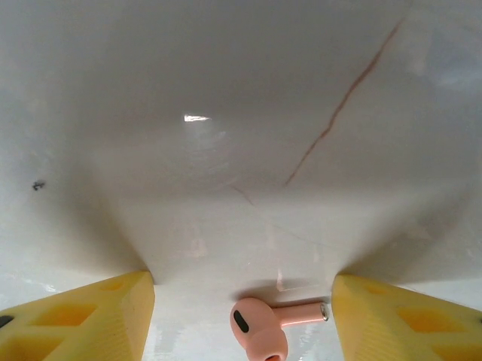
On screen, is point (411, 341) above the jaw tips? no
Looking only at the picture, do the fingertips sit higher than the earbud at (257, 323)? yes
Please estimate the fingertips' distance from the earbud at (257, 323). about 0.4 inches
